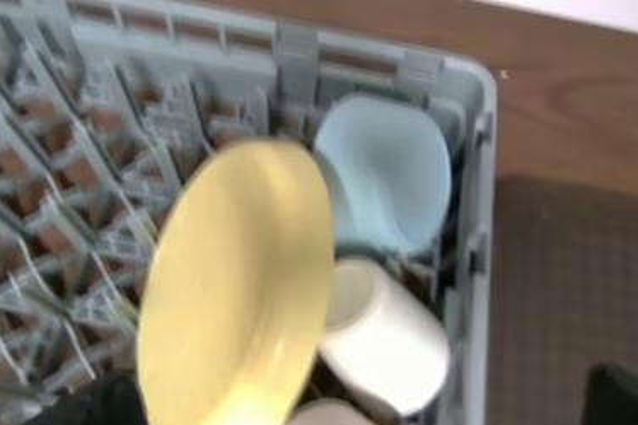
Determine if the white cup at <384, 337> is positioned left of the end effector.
No
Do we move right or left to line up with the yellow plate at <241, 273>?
left
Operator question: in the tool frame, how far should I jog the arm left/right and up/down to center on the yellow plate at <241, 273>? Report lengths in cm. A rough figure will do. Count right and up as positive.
-6, -8
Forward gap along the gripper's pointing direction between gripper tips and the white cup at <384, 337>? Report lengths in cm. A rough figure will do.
17
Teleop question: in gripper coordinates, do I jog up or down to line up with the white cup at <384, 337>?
down
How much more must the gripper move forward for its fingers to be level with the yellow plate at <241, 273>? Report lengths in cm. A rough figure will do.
16
